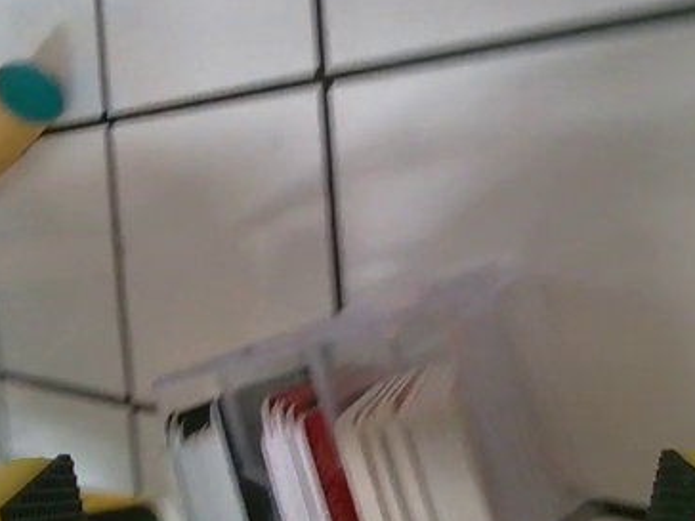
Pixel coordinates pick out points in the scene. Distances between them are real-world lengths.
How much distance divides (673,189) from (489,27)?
0.174ft

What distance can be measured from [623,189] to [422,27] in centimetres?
6.0

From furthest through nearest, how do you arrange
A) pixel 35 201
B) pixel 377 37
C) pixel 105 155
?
1. pixel 35 201
2. pixel 105 155
3. pixel 377 37

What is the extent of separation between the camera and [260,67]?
0.688 feet

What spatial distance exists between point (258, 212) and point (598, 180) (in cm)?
10.0

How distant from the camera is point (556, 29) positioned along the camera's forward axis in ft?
0.507

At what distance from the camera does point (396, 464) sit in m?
0.115

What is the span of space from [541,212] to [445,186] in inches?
0.97

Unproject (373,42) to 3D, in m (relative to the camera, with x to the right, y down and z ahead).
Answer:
(0.006, -0.054, 0.184)

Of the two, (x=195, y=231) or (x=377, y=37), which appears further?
(x=195, y=231)

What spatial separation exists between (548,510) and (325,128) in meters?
0.107

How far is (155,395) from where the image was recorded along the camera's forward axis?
0.258 metres

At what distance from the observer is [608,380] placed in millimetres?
158

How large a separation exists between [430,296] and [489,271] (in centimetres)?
1.8

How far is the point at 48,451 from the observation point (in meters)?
0.309

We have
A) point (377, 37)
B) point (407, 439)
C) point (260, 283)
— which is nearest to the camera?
point (407, 439)

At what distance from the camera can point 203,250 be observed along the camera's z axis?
0.234 meters

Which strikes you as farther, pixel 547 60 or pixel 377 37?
pixel 377 37

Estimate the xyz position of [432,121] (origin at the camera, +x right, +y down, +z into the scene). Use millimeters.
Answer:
(20, -33, 177)

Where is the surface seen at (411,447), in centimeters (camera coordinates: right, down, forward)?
(1.0, 2.8, 11.4)

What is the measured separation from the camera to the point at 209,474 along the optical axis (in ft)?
0.505

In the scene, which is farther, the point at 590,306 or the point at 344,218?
the point at 344,218

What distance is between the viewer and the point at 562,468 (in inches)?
6.56
